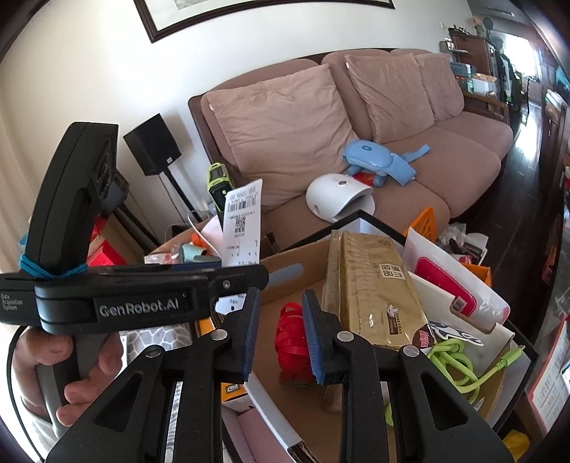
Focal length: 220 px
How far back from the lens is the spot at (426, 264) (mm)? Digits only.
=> 206
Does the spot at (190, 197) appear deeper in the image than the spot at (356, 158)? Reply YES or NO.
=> YES
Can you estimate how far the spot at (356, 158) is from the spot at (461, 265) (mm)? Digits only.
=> 618
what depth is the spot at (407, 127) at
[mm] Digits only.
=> 882
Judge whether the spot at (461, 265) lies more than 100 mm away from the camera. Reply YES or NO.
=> YES
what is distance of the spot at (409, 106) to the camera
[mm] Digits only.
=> 855
